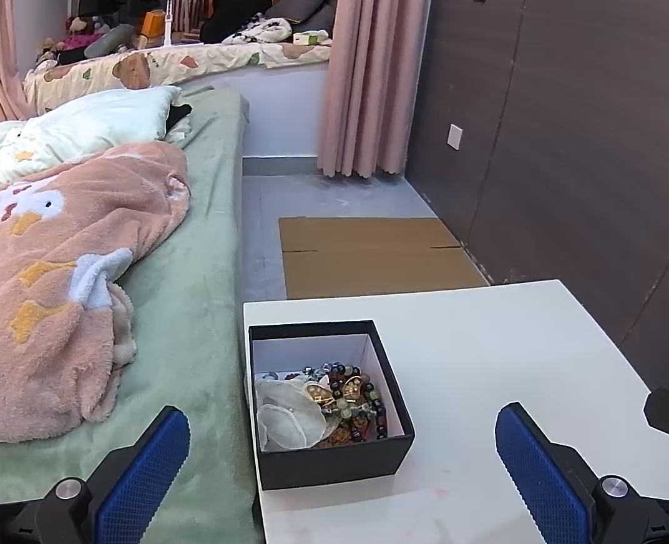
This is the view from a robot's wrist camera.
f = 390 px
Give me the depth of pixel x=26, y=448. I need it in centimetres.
22.5 centimetres.
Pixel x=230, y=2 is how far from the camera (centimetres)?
158.1 centimetres.
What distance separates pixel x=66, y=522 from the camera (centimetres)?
Somewhere near 4.8 centimetres.
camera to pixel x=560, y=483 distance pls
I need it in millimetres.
The camera is 64 millimetres from pixel x=560, y=483.
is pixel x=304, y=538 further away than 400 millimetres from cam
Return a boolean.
false
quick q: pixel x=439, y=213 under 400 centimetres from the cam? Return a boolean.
true
